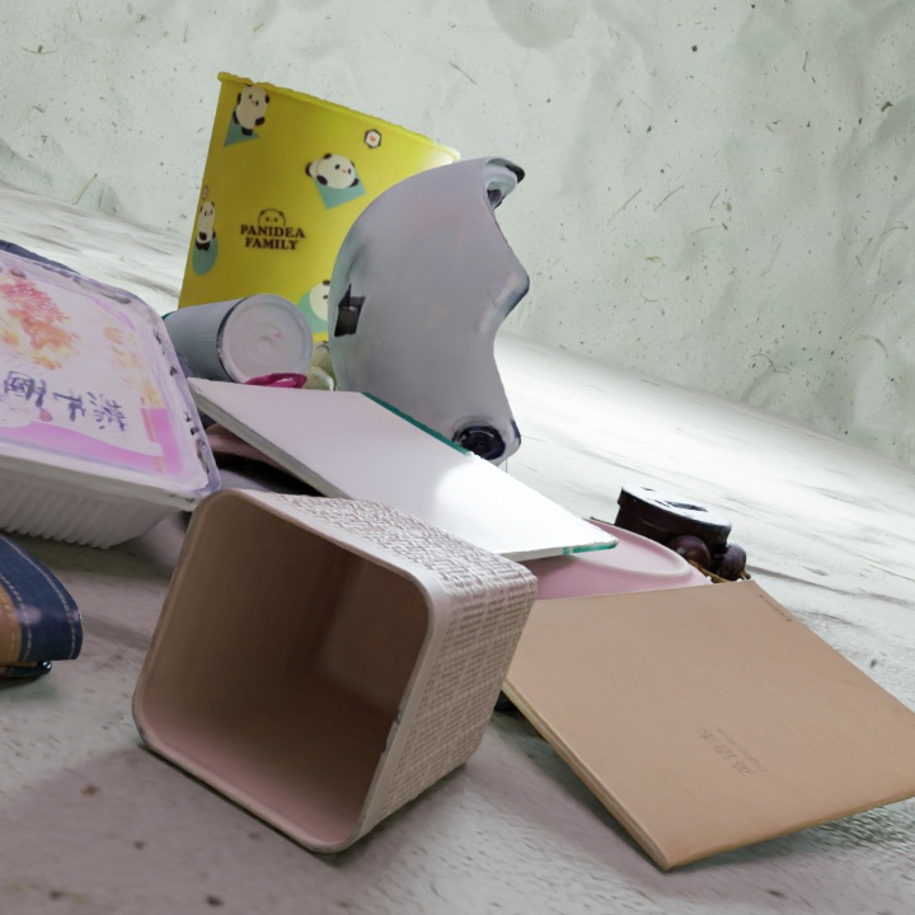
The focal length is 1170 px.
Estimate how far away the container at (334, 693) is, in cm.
40.1
